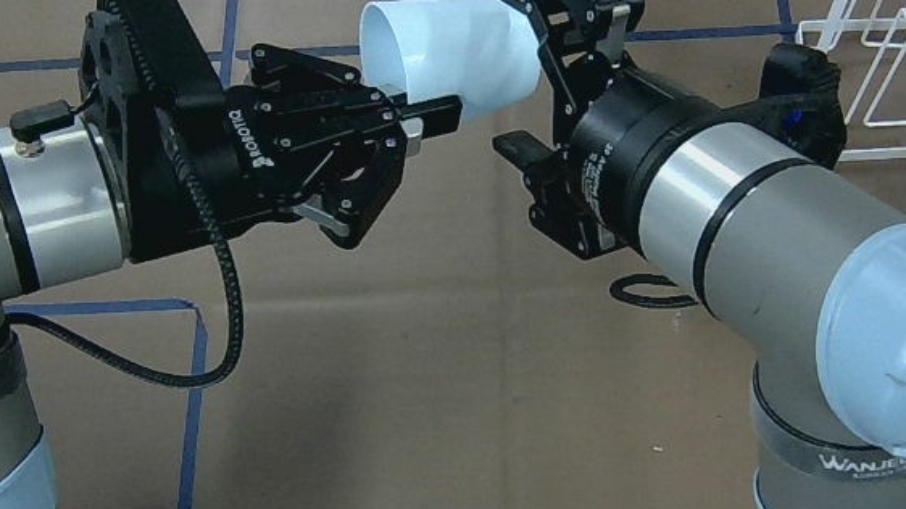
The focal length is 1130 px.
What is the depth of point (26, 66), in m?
0.999
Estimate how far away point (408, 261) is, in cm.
90.0
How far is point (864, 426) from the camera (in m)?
0.403
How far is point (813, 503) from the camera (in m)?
0.468
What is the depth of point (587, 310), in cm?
87.2
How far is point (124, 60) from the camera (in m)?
0.463
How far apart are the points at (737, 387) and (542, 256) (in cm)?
18.4
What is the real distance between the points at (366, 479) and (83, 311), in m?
0.274
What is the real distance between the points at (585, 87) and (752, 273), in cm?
15.6
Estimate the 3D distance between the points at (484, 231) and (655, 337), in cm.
16.2
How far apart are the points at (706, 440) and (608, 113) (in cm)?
38.0
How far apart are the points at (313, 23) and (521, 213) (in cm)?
26.6
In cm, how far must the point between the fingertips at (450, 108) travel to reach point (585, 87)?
9.0
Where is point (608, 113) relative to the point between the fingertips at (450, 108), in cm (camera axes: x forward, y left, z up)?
-9.4, -7.4, -1.9
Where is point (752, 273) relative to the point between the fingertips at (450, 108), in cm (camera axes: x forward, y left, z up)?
-17.3, -12.1, -9.3
